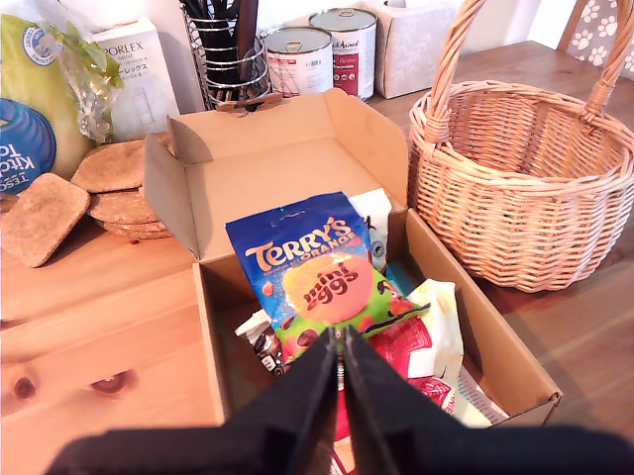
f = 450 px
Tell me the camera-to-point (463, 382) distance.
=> 34.7 centimetres
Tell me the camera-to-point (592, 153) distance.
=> 42.4 centimetres
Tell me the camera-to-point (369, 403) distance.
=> 8.7 centimetres
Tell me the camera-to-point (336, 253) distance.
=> 33.8 centimetres
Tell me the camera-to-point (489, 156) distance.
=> 52.6 centimetres
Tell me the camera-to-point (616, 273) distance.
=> 43.0 centimetres
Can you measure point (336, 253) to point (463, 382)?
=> 14.0 centimetres
